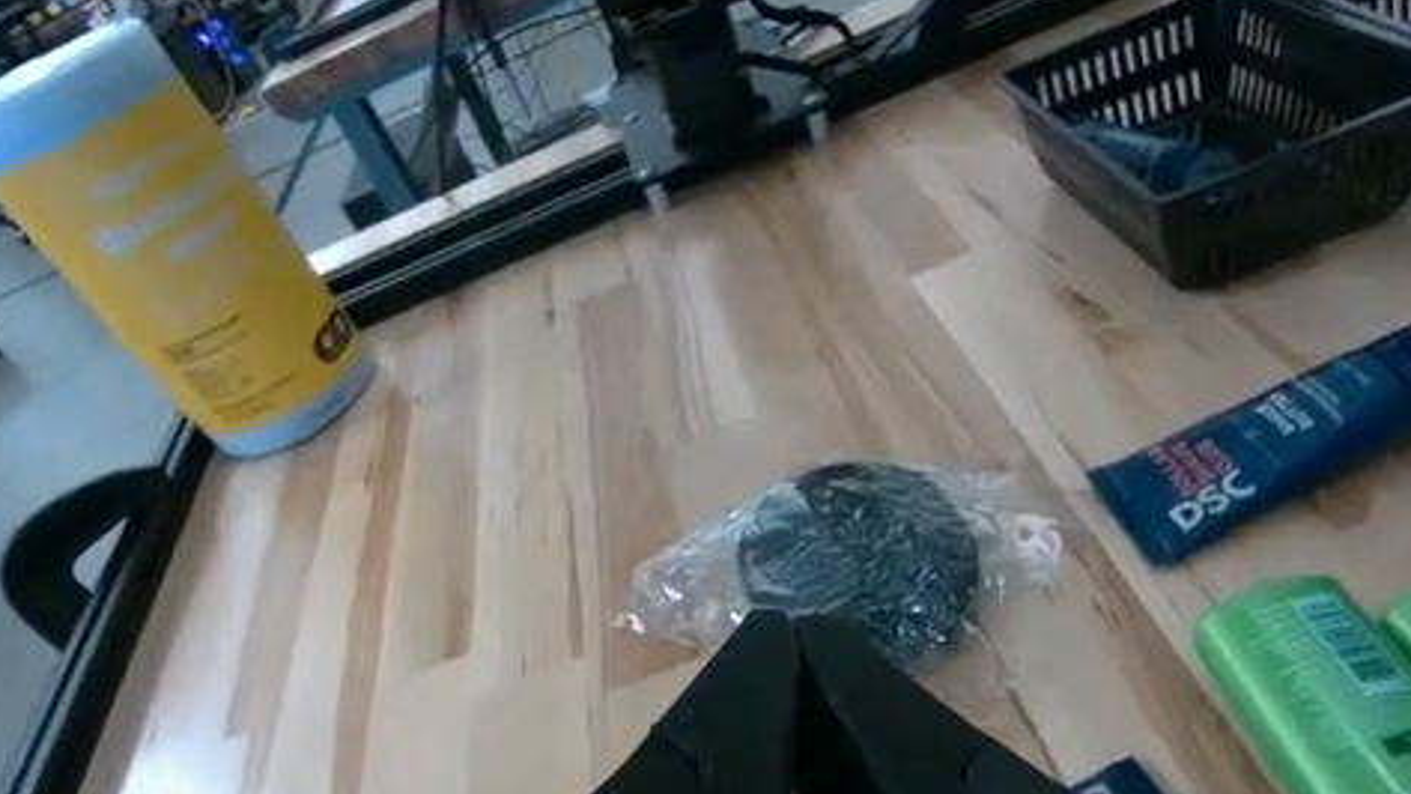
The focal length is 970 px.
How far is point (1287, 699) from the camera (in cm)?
22.4
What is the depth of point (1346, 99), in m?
0.373
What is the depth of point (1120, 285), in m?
0.390
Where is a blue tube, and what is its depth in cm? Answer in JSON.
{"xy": [1296, 437], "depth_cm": 28.0}
